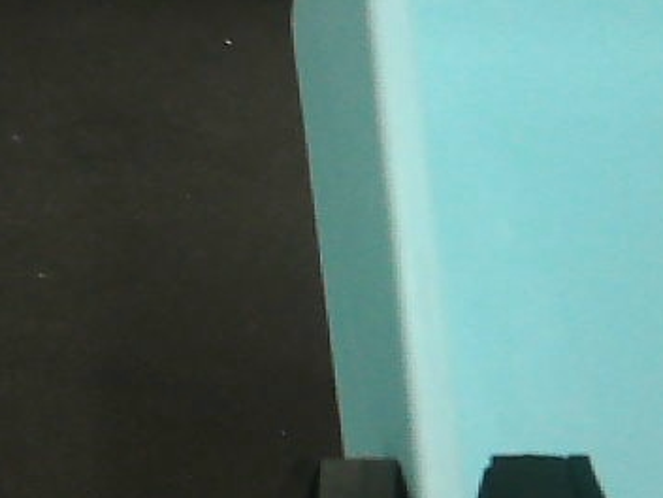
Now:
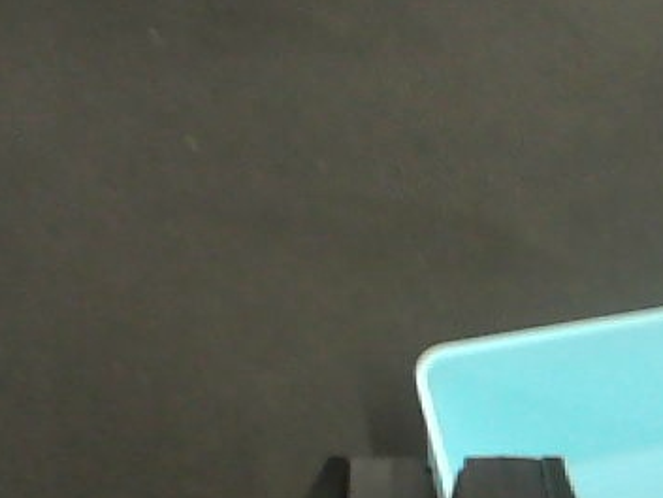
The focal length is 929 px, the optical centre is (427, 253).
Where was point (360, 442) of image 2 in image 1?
out of view
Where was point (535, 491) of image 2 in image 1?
on the gripper
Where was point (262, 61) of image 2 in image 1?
[133, 176]
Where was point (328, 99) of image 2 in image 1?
[199, 229]
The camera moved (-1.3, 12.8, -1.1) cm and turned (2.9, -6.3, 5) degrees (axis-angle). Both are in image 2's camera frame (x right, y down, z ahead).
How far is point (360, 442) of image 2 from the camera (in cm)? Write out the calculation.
Match in image 1: out of view, so can't triangulate
Depth by eye ≈ 44.4 cm
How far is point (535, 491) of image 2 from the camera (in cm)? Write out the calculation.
Match in image 1: it moves with the camera, so can't triangulate
Depth by eye ≈ 9.8 cm
